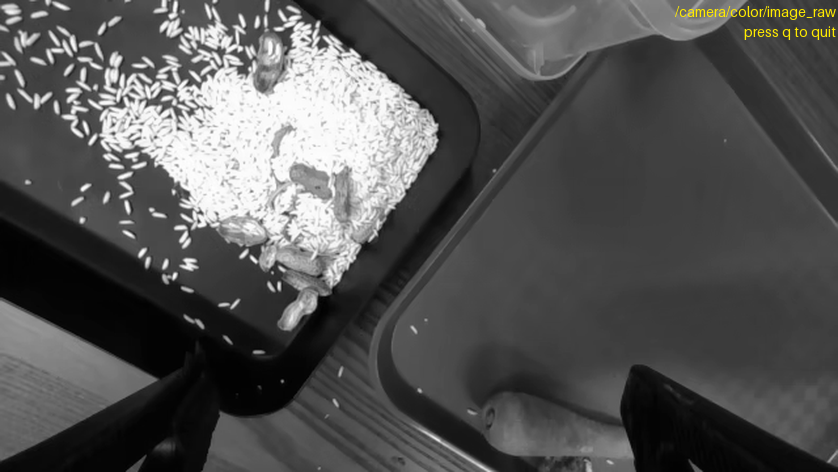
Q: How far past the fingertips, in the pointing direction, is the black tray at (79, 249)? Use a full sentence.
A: The forward offset of the black tray at (79, 249) from the gripper's fingertips along the approach axis is 4.4 inches.
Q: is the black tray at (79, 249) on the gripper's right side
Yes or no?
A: no
